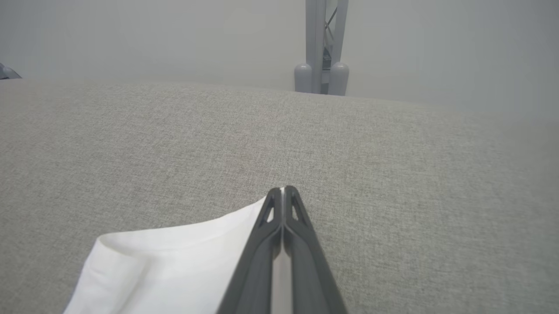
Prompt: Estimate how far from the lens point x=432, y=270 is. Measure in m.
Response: approximately 0.114 m

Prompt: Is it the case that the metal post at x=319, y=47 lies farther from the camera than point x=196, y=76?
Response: no

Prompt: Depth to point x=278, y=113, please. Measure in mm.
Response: approximately 208 mm

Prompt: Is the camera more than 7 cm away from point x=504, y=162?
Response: yes

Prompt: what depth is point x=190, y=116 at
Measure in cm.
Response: approximately 20.8 cm

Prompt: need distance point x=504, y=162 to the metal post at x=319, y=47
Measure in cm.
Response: approximately 37.8 cm

